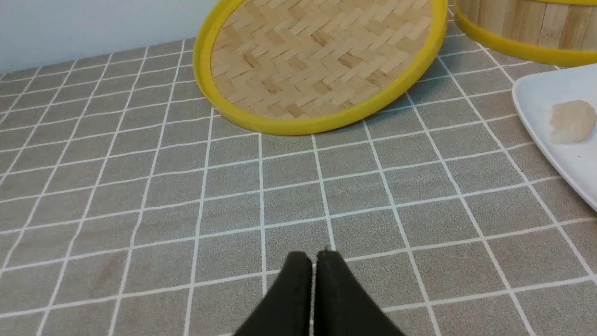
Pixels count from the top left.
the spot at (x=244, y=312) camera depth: 26.4 centimeters
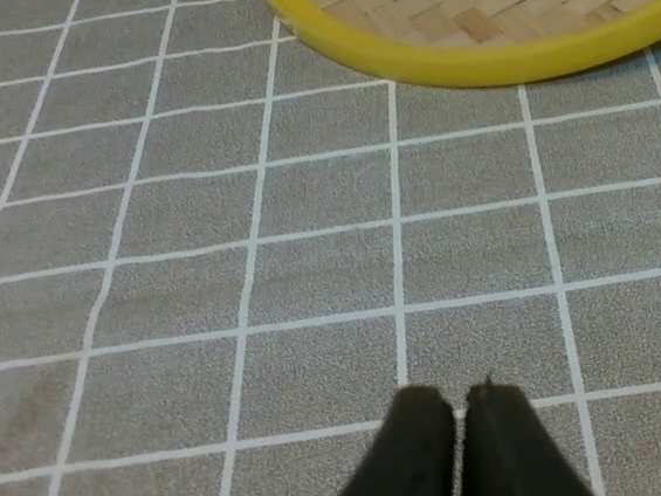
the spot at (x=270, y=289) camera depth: 33.3 centimeters
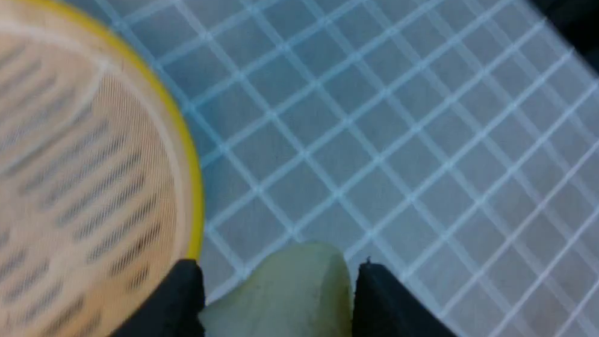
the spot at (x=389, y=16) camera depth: 48.4 centimeters
